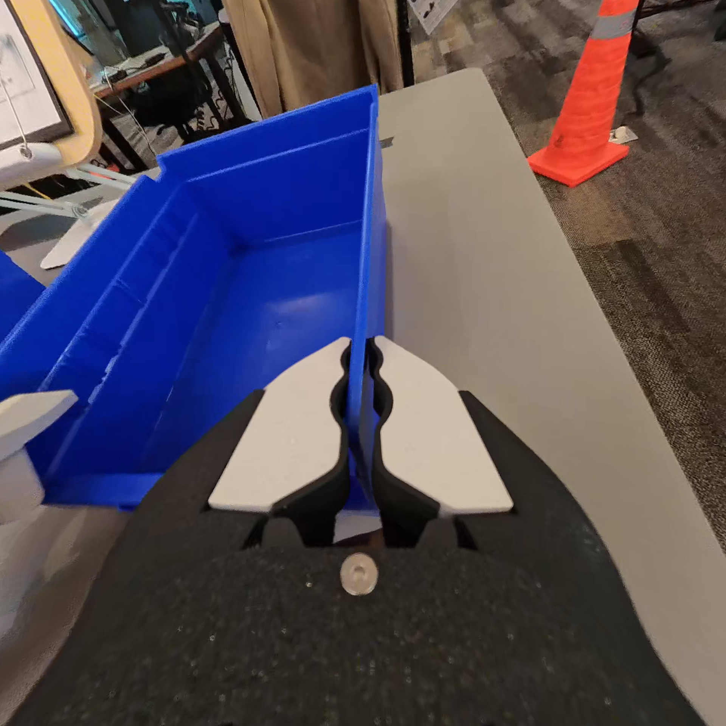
Input: What's the depth of the spot at (533, 36) in this frame?
A) 16.9ft
B) 11.1ft
C) 25.8ft
D) 7.2ft
Output: D
Input: please estimate depth for the orange cone at (589, 98)
A) 3.8ft
B) 1.8ft
C) 0.4ft
D) 0.9ft
Output: A
Input: Along the viewing direction, how far away is the spot at (536, 164)?
A) 4.5ft
B) 6.3ft
Output: A
Input: Depth of the spot at (696, 553) from the viewer?
A) 0.4ft
B) 0.2ft
Output: A
Input: What distance separates the spot at (646, 129) from the camera?
A) 4.5ft
B) 3.2ft
C) 2.2ft
Output: A
Input: distance camera the spot at (643, 303)
A) 3.1ft
B) 1.5ft
Output: A
Input: Is the spot at (188, 17) nearer the camera than the spot at (716, 214), or is it the reverse?
A) the spot at (716, 214)
B) the spot at (188, 17)
Output: A
